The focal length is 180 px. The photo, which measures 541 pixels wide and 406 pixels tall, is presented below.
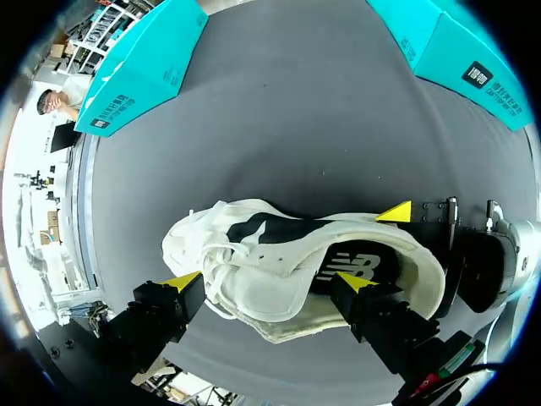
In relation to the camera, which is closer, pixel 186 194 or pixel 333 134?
pixel 333 134

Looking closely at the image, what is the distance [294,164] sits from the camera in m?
0.198

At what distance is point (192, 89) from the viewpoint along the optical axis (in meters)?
0.242

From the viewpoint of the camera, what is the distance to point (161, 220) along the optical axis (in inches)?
10.34

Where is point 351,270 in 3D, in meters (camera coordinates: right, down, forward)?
(0.076, 0.059, 0.147)

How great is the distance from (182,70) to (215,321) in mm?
459

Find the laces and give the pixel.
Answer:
(215, 254)

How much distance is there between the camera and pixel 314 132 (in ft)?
0.622

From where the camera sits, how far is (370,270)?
0.140 metres

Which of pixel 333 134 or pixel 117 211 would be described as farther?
pixel 117 211

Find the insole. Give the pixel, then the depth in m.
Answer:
[385, 259], 0.137 m

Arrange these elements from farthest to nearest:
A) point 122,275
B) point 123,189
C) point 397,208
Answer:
point 122,275 > point 123,189 > point 397,208

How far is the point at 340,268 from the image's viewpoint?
5.94 inches

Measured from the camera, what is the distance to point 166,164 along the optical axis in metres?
0.257

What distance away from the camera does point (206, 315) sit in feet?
0.795

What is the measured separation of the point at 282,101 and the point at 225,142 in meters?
0.094

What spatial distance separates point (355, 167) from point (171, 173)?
10.41 inches

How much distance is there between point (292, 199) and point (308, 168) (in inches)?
1.53

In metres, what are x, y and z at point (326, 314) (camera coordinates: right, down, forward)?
(0.043, 0.080, 0.111)
